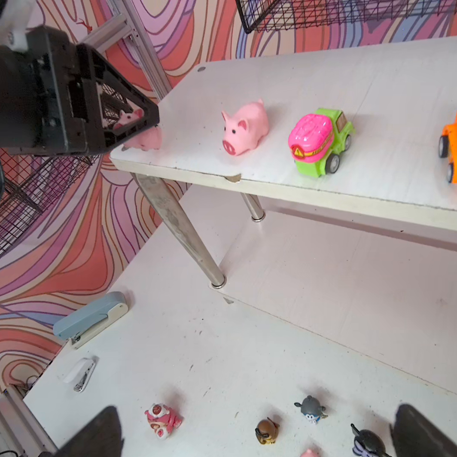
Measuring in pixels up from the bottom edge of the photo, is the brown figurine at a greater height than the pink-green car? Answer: no
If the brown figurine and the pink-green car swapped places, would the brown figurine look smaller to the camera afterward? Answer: no
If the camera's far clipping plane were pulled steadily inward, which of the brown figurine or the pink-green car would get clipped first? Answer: the brown figurine
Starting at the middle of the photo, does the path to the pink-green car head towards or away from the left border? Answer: away from
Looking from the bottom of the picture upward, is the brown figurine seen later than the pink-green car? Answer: no
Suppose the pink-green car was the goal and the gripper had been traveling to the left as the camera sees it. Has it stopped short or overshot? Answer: overshot
